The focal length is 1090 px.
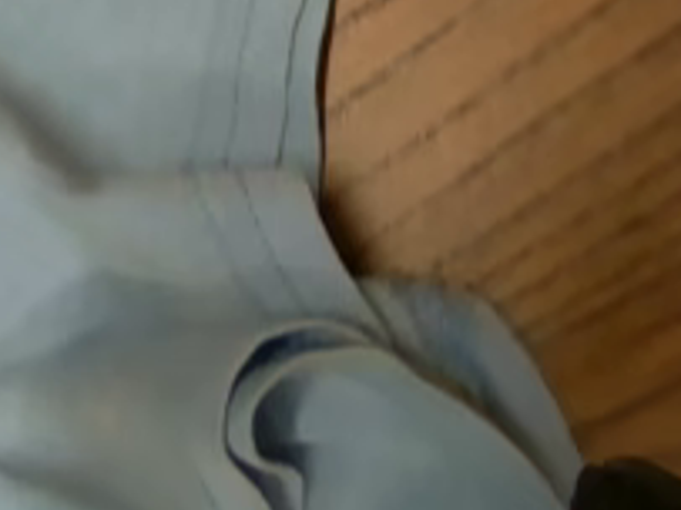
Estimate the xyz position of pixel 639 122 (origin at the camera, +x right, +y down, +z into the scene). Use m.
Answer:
(0.045, -0.021, 0.187)

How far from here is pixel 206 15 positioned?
191 mm

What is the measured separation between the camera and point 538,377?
18.8 cm

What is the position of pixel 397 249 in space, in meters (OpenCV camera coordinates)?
(0.009, -0.001, 0.192)

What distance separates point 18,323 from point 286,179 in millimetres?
65

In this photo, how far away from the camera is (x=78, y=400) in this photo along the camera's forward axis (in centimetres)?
19.8

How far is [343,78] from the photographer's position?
191mm

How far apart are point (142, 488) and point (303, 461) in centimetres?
3.1

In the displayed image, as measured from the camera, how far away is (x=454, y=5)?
0.617 ft

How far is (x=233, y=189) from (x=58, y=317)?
0.168 feet

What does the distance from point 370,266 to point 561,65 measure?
1.77 inches

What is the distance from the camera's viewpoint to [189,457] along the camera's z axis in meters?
0.194

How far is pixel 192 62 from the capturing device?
7.56 inches

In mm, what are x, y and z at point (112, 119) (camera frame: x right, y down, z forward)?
(-41, -24, 194)

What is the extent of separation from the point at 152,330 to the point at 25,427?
0.104 ft

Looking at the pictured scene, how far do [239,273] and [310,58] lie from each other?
40mm

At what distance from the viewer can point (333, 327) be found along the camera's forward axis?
0.581ft

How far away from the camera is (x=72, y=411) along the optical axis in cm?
19.9
